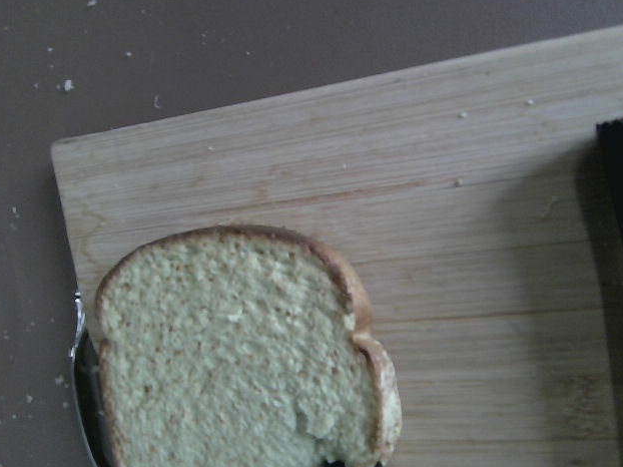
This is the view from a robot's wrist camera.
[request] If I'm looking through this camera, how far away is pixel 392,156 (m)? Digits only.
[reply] 0.159
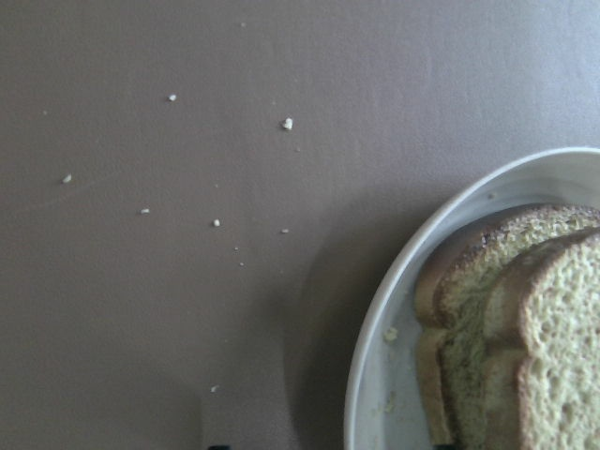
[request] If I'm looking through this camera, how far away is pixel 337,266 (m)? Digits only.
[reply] 0.172
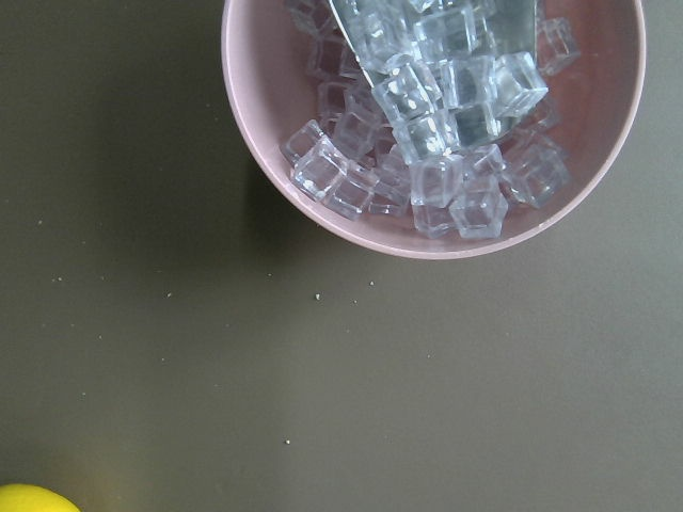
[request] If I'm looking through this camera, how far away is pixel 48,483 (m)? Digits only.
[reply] 0.336
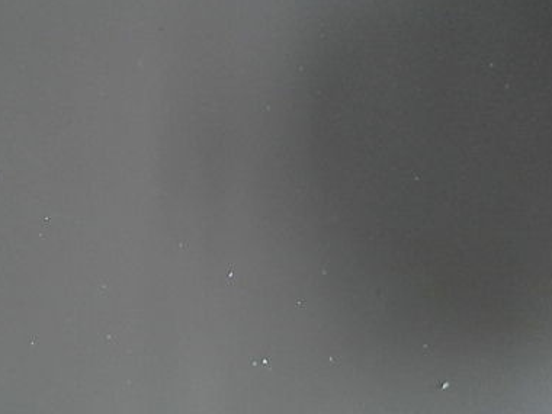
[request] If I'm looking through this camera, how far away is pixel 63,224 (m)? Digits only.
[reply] 0.310
